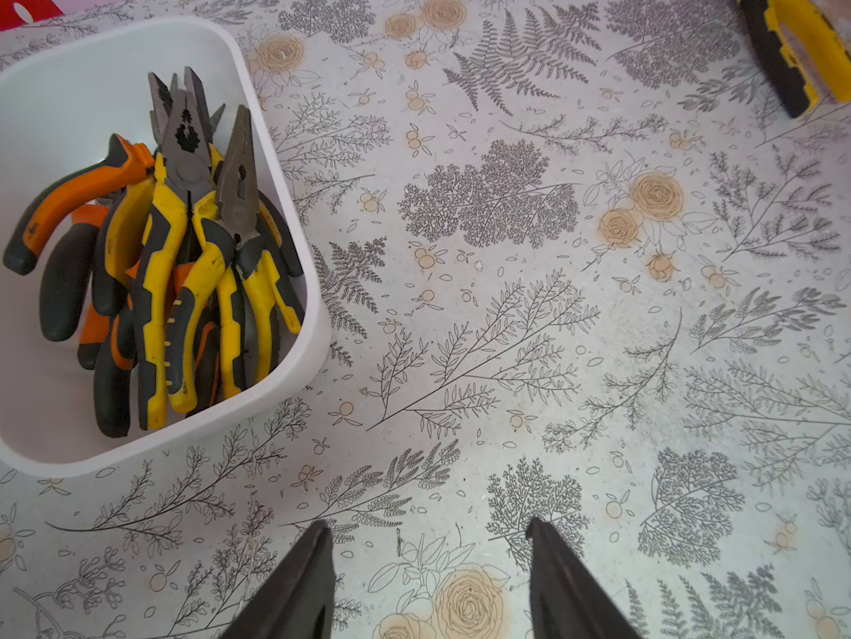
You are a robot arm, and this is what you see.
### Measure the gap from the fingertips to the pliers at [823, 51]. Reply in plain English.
Something like 0.434 m.

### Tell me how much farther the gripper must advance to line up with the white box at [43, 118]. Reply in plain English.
Close to 0.194 m.

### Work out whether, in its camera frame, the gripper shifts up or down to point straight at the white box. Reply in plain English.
Up, toward the white box.

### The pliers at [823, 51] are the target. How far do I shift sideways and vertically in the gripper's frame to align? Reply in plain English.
Move 0.299 m to the right and 0.145 m up.

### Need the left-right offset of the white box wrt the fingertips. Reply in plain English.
From here, 0.248 m to the left.

